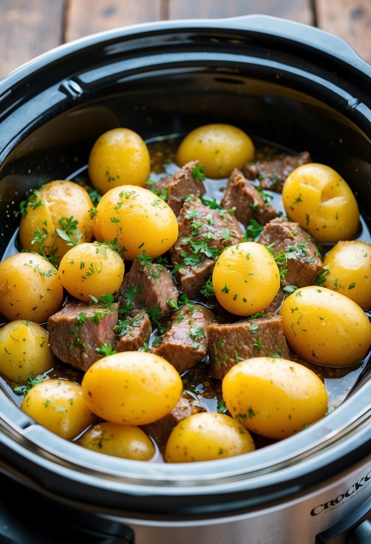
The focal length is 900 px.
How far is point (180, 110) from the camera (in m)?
0.67
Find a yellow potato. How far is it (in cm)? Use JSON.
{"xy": [274, 396], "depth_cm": 48.2}
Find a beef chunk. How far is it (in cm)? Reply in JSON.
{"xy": [202, 242], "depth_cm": 58.1}
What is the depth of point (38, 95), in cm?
61.0
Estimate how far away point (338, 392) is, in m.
0.53
